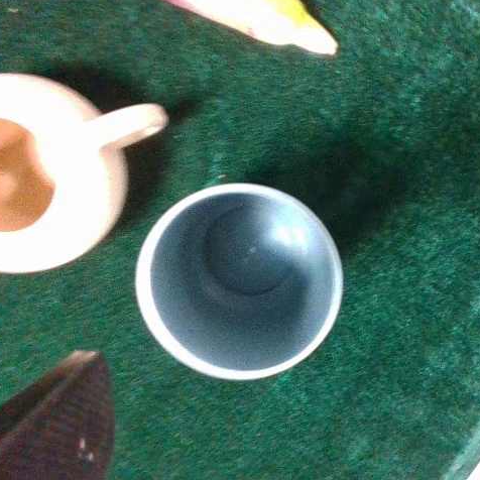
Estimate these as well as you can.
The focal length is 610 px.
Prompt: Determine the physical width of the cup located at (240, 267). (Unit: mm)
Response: approximately 73 mm

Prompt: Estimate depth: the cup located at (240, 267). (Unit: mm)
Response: approximately 320 mm

